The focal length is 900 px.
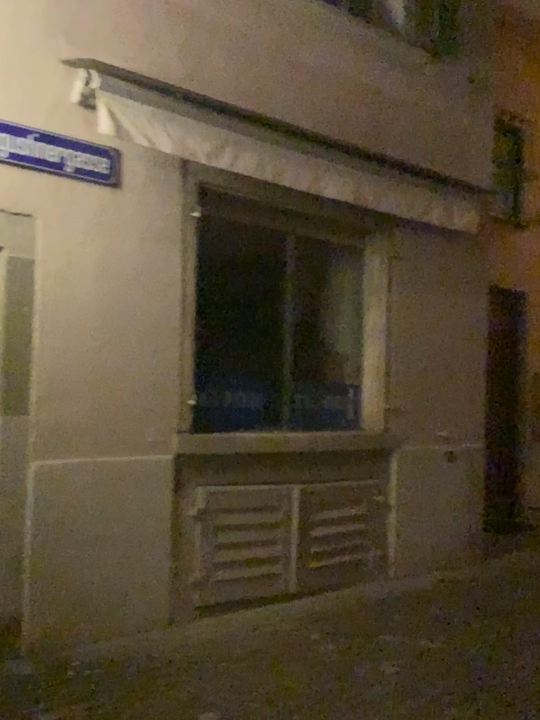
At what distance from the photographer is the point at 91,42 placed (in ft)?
16.3

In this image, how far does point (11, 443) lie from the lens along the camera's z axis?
4.63 m

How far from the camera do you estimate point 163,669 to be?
4.40 meters

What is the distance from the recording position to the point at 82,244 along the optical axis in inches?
192

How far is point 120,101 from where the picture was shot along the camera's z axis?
487 cm

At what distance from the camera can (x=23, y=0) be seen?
4664 mm

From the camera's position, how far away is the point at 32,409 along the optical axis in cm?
470

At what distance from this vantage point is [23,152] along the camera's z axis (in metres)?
4.63
